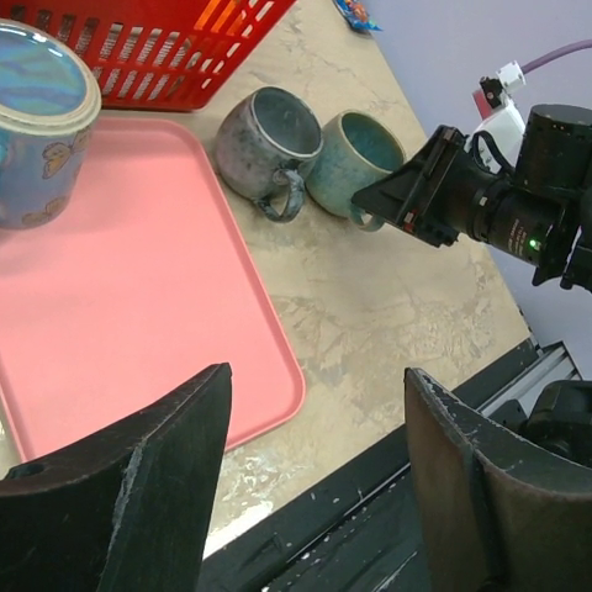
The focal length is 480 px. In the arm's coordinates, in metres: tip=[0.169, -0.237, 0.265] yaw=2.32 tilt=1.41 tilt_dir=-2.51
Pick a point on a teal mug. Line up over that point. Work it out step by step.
Teal mug: pixel (354, 154)
Going straight down, the gripper lands at: (119, 489)
Error right in the picture ≈ 0.136 m
Error up in the picture ≈ 0.318 m
Picture right, in the arm's axes = (cos(yaw), sin(yaw)) = (cos(2.32), sin(2.32)) = (-0.681, 0.732)
Picture up, in the arm's axes = (-sin(yaw), cos(yaw)) = (-0.732, -0.681)
Move = error right · picture right + error up · picture up = 0.136 · (-0.681, 0.732) + 0.318 · (-0.732, -0.681) = (-0.325, -0.117) m
Goal = tip + move = (0.169, -0.237) + (-0.325, -0.117) = (-0.156, -0.354) m
Distance to move = √((-0.325)² + (-0.117)²) = 0.345 m
Lined up before moving (within 0.02 m)? 0.345 ≥ 0.02, so no
